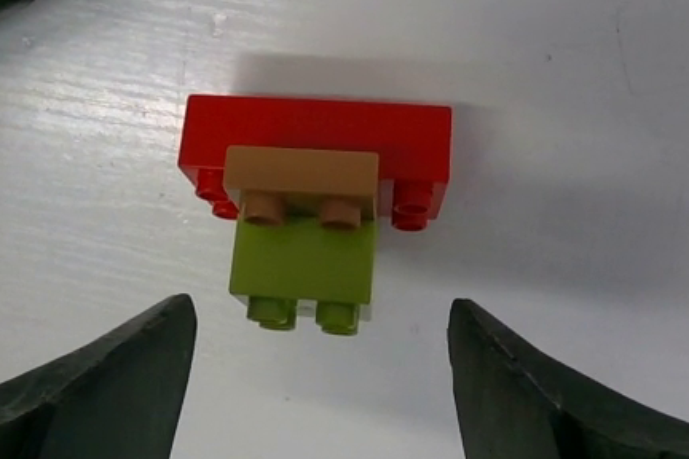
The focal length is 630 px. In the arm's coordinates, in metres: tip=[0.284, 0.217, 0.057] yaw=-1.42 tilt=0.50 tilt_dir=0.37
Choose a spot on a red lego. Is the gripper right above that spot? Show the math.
Red lego: pixel (409, 136)
Where the gripper would land: (318, 313)
Offset right in the picture ≈ 0.020 m
Offset up in the picture ≈ 0.039 m
Picture right, in the arm's axes = (cos(yaw), sin(yaw)) = (cos(-1.42), sin(-1.42)) = (0.150, -0.989)
Picture up, in the arm's axes = (-sin(yaw), cos(yaw)) = (0.989, 0.150)
Move = offset right × picture right + offset up × picture up = 0.020 × (0.150, -0.989) + 0.039 × (0.989, 0.150) = (0.042, -0.014) m
Target = tip + move = (0.284, 0.217) + (0.042, -0.014) = (0.326, 0.203) m
Distance to move = √(0.042² + (-0.014)²) = 0.044 m
Lined up (within 0.02 m)? 0.044 ≥ 0.02, so no
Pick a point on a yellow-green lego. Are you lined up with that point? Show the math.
Yellow-green lego: pixel (299, 263)
Where the gripper would land: (318, 313)
Offset right in the picture ≈ -0.004 m
Offset up in the picture ≈ 0.015 m
Picture right, in the arm's axes = (cos(yaw), sin(yaw)) = (cos(-1.42), sin(-1.42)) = (0.150, -0.989)
Picture up, in the arm's axes = (-sin(yaw), cos(yaw)) = (0.989, 0.150)
Move = offset right × picture right + offset up × picture up = -0.004 × (0.150, -0.989) + 0.015 × (0.989, 0.150) = (0.014, 0.006) m
Target = tip + move = (0.284, 0.217) + (0.014, 0.006) = (0.298, 0.223) m
Distance to move = √(0.014² + 0.006²) = 0.015 m
Lined up (within 0.02 m)? 0.015 < 0.02, so yes
